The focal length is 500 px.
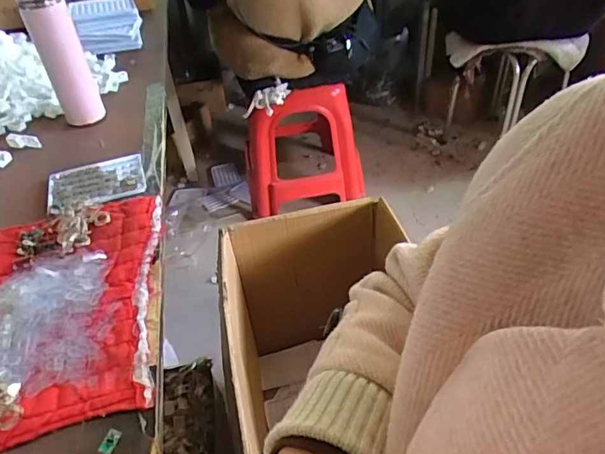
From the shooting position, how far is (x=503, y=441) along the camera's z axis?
0.184m

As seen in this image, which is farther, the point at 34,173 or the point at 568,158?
the point at 34,173

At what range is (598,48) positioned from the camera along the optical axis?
5.688 ft

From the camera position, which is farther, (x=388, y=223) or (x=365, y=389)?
(x=388, y=223)

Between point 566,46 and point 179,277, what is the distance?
1374 mm

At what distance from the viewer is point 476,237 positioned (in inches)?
9.58

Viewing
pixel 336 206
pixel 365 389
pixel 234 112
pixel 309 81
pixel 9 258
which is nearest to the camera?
pixel 365 389

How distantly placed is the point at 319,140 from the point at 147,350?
1513 mm

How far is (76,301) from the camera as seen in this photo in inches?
20.97

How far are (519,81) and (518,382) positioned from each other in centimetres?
160.3

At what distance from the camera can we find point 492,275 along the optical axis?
236 mm

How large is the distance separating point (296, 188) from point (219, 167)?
0.500m

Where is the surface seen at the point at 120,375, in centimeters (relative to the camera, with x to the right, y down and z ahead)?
(-17.1, 13.9, 47.0)

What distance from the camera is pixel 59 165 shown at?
0.774m

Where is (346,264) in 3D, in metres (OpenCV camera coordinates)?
(0.094, 0.081, 1.073)

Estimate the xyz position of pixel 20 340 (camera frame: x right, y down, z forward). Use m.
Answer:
(-0.283, 0.113, 0.500)

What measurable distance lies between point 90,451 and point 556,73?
5.574ft

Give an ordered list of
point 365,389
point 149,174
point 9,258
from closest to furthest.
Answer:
1. point 365,389
2. point 9,258
3. point 149,174

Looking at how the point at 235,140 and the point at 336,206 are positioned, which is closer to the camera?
the point at 336,206

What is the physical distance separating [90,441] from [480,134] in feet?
6.116

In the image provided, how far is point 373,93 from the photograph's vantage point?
2.133 meters

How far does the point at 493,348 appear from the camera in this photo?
0.687 ft

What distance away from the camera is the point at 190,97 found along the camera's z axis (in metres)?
2.094
